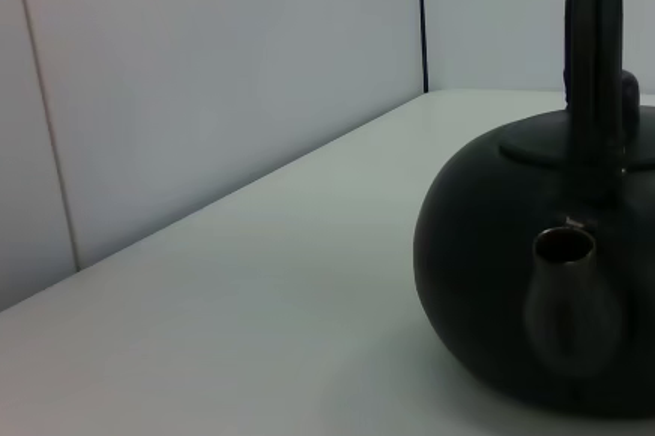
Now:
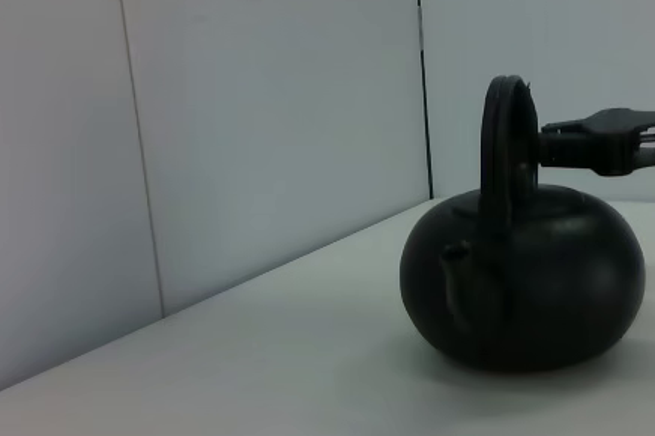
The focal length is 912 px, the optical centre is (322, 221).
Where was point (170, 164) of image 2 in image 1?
[75, 55]
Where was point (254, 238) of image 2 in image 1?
[201, 154]
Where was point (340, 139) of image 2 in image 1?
[314, 17]
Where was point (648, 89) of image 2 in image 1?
out of view
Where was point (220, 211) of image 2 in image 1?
[152, 119]
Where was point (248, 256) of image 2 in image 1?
[193, 178]
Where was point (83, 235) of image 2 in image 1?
out of view
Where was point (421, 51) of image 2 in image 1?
out of view
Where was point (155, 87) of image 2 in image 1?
out of view
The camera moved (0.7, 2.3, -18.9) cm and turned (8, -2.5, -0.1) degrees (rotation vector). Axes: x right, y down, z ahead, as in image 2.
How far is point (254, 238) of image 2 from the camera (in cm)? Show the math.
Match in image 1: (201, 154)
Lens distortion: small
With the camera's turn undone = (201, 154) rotated by (-8, 2.5, 0.1) degrees = (241, 281)
Disparity in y = 281 - 238 = 43 px
Pixels from centre = 281 - 221 = 60 px
Depth = (focal length * move down - pixels from centre * move ahead) / disparity = (912 * 2.3 - 60 * (-18.9)) / 43 = (2097.6 - (-1134)) / 43 = 3231.6 / 43 = 75.2 cm
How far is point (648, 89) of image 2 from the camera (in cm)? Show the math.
Match in image 1: out of view, so can't triangulate
Depth by eye ≈ 84.1 cm
